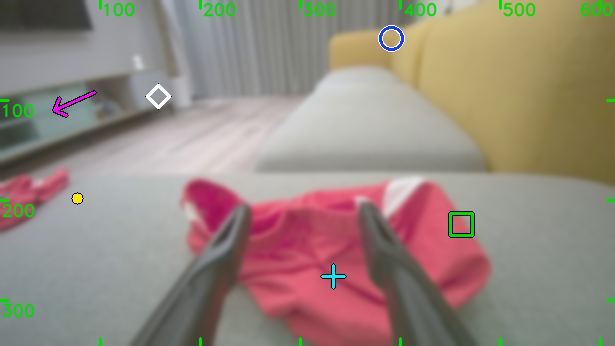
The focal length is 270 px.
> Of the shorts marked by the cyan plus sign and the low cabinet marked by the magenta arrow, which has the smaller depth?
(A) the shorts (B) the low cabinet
(A)
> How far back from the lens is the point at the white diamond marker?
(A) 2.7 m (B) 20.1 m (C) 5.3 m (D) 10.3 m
(A)
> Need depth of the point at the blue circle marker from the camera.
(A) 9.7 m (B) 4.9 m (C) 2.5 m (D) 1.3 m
(C)
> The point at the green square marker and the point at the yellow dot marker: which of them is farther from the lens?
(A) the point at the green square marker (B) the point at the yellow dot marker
(B)
